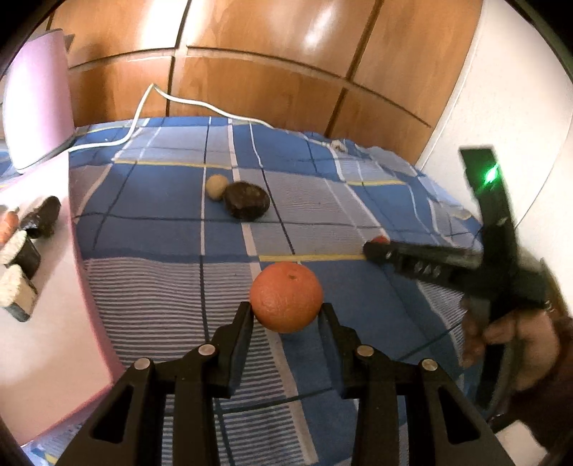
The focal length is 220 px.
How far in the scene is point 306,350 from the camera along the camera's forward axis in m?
0.13

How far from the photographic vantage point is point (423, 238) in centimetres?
29.0

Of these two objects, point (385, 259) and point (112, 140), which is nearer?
point (385, 259)

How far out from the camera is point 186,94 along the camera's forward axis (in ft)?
1.10

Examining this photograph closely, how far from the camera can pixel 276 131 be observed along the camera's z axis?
0.35 m

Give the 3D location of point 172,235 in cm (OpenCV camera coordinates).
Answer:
(-9.3, -1.2, 16.4)

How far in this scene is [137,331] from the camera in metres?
0.10

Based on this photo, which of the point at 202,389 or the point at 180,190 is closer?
the point at 202,389

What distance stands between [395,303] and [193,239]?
185mm

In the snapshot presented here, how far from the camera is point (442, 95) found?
17.13 inches

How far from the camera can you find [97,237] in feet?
0.44

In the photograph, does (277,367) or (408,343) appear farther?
(408,343)

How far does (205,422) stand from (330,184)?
0.31m

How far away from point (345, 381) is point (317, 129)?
544 mm

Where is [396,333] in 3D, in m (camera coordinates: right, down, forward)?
(0.092, 0.069, 0.154)

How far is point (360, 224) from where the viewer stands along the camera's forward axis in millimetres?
256

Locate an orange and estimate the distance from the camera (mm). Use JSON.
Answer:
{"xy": [287, 296], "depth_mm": 103}

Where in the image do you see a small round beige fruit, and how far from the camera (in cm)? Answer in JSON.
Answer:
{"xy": [216, 186], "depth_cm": 20.2}

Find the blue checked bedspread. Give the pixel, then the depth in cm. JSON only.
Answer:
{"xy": [161, 222], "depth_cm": 17.0}

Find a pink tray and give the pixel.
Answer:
(54, 323)

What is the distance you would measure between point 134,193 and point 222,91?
0.32 meters
